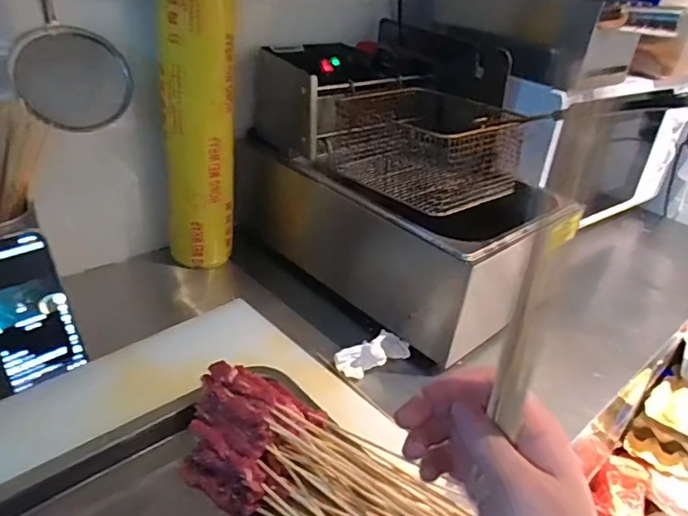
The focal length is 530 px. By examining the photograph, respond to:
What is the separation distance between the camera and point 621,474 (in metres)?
0.898

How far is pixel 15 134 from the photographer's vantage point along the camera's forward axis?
1.794 feet

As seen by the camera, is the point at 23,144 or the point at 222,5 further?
the point at 222,5

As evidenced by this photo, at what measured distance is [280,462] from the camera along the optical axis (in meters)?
0.443

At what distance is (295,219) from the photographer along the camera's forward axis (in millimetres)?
846

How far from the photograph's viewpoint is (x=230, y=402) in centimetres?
46.8

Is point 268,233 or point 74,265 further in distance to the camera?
point 268,233

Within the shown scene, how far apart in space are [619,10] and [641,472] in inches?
28.72

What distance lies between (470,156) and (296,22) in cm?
64.9

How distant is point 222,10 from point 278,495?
0.520m

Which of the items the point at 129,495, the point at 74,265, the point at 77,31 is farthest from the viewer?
the point at 74,265

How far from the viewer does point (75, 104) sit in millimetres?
606

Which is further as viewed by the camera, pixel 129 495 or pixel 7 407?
pixel 7 407

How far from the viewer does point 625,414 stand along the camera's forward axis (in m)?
0.923

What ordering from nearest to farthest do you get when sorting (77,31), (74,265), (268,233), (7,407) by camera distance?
1. (7,407)
2. (77,31)
3. (74,265)
4. (268,233)

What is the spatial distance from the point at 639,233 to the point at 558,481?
89.6 cm

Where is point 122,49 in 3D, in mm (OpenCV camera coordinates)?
(-274, -258, 655)

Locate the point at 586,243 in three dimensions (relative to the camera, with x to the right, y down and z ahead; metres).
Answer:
(0.511, -0.030, 1.116)

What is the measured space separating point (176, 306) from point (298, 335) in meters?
0.310

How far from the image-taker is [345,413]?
541 mm

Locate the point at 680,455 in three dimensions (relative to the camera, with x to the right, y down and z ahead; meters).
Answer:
(0.565, 0.332, 0.889)

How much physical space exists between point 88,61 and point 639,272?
101.7 cm

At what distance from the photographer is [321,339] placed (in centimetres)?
66.0
